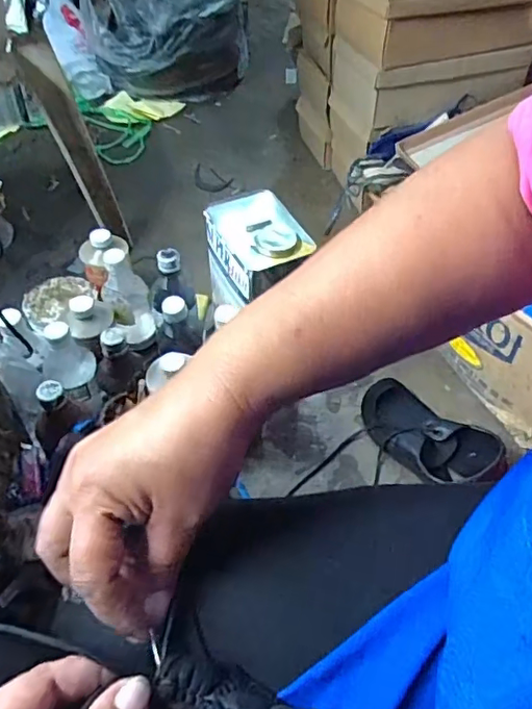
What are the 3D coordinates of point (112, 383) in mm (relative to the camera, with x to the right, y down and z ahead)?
(-194, 35, 767)

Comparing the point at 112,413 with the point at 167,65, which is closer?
the point at 112,413

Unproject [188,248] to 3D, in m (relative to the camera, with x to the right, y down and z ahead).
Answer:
(-0.144, -0.202, 1.110)

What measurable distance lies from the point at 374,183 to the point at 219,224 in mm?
336

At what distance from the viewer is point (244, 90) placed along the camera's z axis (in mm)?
1453

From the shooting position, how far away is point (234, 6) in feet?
4.665

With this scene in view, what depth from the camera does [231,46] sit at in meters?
1.433

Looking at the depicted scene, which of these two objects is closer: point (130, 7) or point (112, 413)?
point (112, 413)

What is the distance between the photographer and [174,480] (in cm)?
26.9

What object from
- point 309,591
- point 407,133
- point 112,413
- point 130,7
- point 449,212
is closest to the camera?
point 449,212

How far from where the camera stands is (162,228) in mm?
1104

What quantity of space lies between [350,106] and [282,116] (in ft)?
1.096

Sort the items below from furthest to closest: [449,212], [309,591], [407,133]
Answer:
[407,133] → [309,591] → [449,212]

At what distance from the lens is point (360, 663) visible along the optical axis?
28.3cm

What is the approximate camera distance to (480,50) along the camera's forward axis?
0.967 metres

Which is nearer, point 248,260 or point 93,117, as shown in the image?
point 248,260

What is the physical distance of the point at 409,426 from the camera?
83.2 centimetres

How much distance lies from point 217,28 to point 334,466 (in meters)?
1.124

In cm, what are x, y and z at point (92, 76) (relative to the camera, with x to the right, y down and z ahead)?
(-42.3, -68.1, 142.6)

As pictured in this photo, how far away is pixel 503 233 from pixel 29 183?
3.763ft

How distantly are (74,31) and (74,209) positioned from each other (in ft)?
1.747

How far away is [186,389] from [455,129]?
3.075 feet

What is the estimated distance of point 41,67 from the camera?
2.814ft
